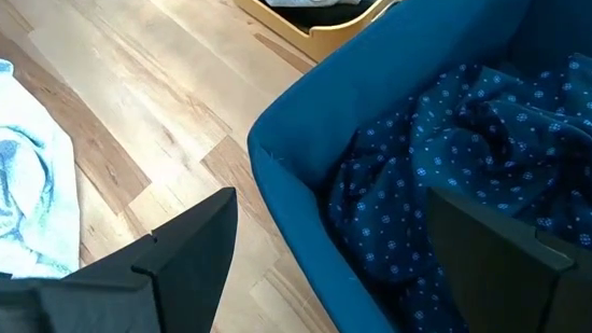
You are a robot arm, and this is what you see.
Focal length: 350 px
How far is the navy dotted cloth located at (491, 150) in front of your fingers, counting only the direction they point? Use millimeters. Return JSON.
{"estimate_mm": 98}
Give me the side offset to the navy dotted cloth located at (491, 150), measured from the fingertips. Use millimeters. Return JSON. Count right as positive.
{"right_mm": 102}
